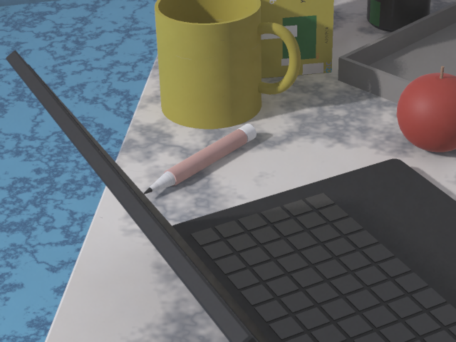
Tell me which of pixel (336, 16) and the marker seen at (204, 158) sits nearer to the lens.
marker seen at (204, 158)
Estimate how far from the lens the mug seen at (216, 61) is. Answer in cm. Roughly is fine. Leave out the unit.
84
Now find how far pixel (290, 17) is from the marker seen at (204, 158). Answer in cm. Roughly is fine. Leave out the unit.
20
distance from pixel (336, 16) to the mug seen at (216, 61)? Answer in cm. Roughly is fine. Leave out the unit.
29
Work out how far pixel (175, 141) is from the camera's viewpoint. Answer in cm. Roughly is fine. Leave out the unit.
85
Is the gap between the camera and pixel (454, 196) smaller than 40cm?
No.
